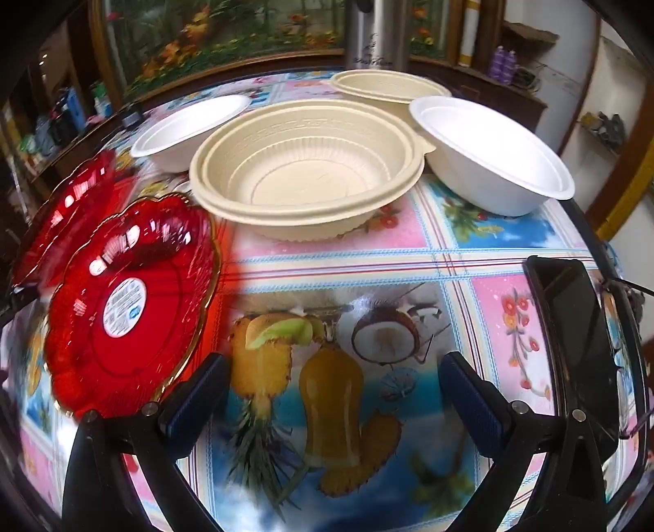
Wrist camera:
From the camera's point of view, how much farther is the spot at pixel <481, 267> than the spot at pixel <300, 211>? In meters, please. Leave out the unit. 0.038
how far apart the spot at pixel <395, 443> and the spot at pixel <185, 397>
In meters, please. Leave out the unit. 0.091
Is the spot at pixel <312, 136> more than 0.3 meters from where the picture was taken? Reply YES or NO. NO
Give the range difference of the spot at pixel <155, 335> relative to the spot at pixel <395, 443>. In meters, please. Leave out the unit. 0.021
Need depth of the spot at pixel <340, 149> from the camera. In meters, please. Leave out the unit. 0.189
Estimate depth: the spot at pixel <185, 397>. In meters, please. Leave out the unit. 0.071
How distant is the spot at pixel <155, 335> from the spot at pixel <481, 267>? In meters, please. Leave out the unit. 0.207
